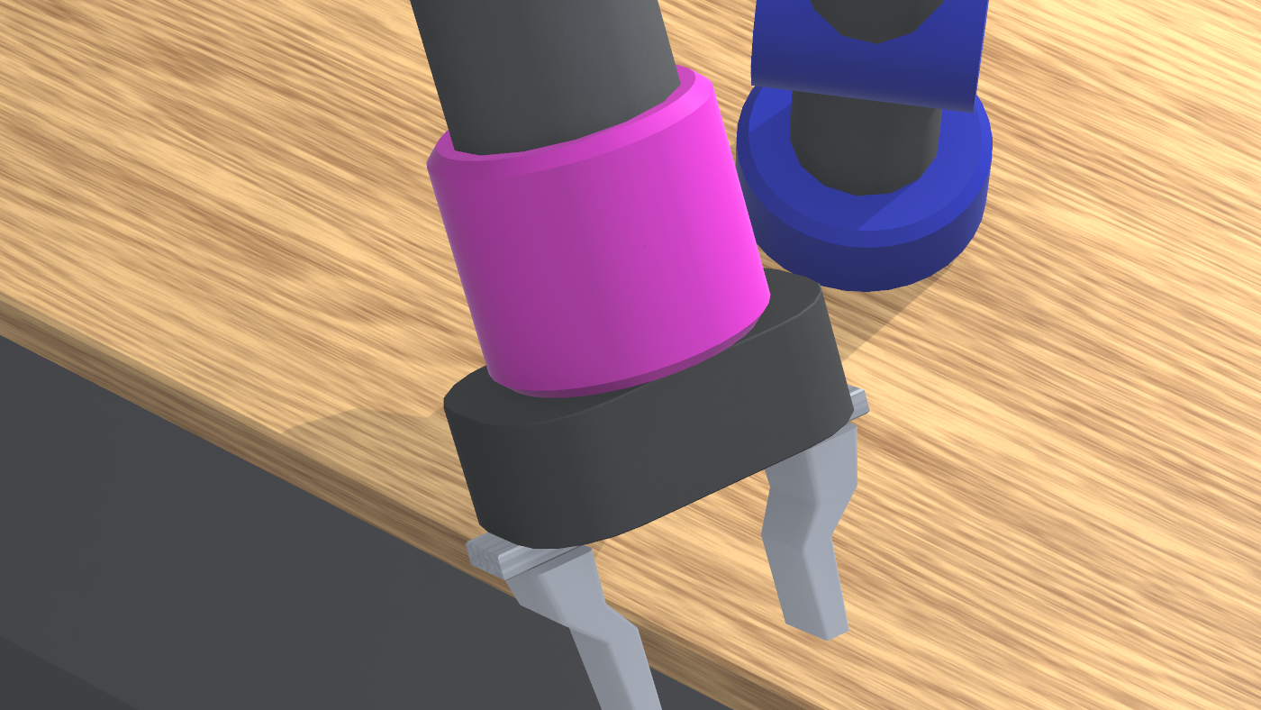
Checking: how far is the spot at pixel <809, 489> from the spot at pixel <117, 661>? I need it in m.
1.46 metres

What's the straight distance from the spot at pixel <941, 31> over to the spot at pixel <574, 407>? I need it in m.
0.41 metres

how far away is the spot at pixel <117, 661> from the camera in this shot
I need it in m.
2.24 metres

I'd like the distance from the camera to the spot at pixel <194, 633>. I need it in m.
2.25 metres

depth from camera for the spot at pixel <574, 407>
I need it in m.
0.78 metres

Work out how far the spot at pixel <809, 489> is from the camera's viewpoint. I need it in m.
0.83 metres

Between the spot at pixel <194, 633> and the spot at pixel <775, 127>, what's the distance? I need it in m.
1.06 metres

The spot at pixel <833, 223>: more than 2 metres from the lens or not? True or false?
false

